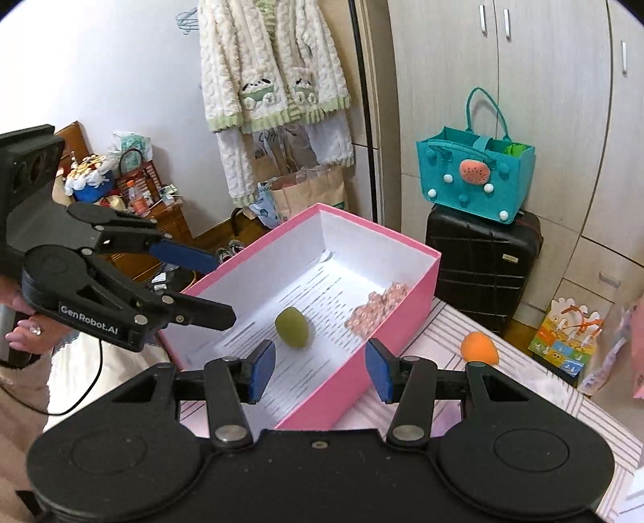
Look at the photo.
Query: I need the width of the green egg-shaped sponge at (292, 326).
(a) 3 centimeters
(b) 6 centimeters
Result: (b) 6 centimeters
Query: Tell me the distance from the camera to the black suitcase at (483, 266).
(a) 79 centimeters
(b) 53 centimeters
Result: (a) 79 centimeters
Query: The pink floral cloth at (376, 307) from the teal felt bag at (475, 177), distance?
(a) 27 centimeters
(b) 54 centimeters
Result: (b) 54 centimeters
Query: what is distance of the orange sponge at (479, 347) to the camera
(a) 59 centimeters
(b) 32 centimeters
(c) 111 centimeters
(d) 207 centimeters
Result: (b) 32 centimeters
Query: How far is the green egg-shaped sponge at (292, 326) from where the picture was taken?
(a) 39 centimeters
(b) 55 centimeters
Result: (a) 39 centimeters
